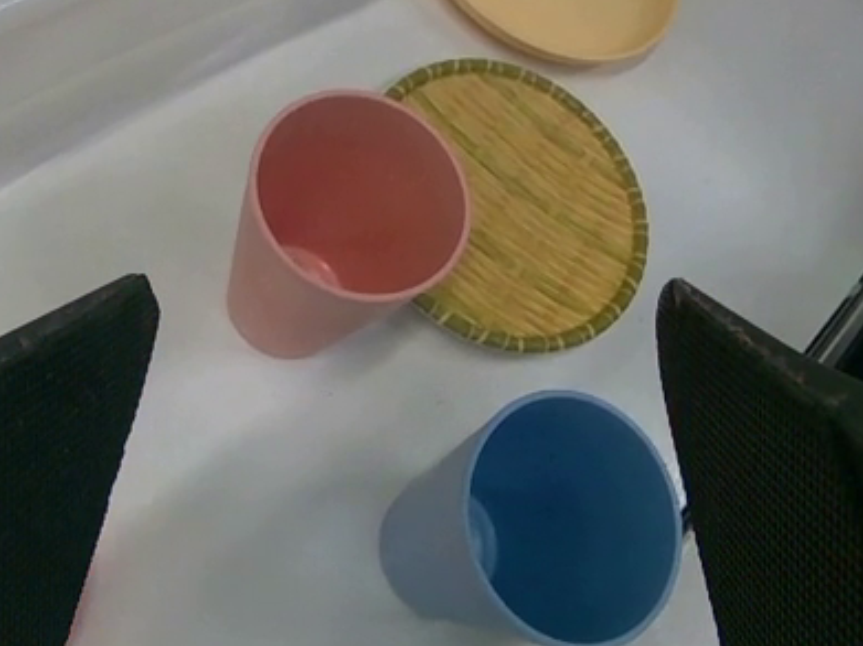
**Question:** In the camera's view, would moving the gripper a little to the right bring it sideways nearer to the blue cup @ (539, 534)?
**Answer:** Yes

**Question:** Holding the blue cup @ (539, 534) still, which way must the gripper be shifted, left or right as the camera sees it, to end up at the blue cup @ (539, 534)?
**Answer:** Right

